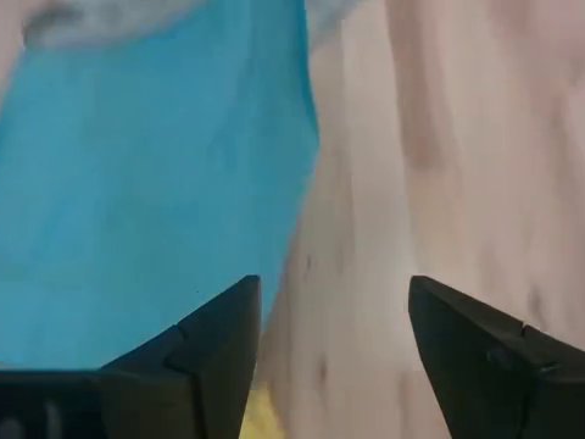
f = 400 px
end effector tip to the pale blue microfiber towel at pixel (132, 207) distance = 0.274 m.
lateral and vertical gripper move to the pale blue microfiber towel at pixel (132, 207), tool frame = Left 0.152 m; down 0.051 m.
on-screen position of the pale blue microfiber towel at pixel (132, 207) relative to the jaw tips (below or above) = Above.
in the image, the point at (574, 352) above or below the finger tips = Below.
